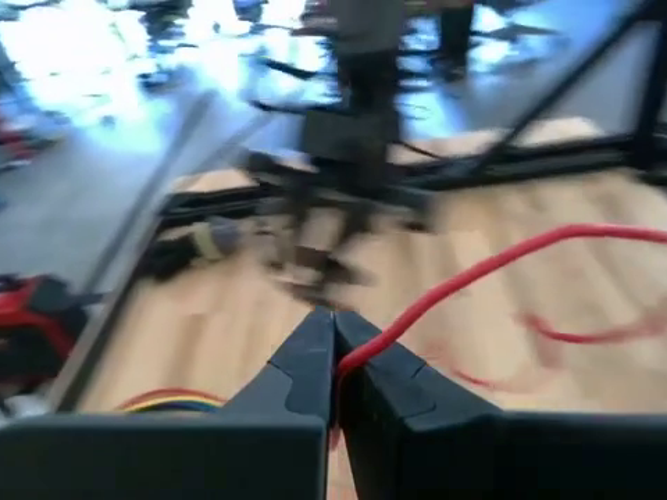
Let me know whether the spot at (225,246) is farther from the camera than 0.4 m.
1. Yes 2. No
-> 1. Yes
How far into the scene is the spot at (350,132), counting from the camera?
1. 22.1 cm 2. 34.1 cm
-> 2. 34.1 cm
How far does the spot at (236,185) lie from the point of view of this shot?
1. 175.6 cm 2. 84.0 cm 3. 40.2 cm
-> 2. 84.0 cm
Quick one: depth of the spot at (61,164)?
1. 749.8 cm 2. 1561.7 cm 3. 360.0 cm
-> 3. 360.0 cm
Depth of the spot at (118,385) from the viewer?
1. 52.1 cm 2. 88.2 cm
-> 1. 52.1 cm
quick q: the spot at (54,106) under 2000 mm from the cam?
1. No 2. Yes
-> 1. No
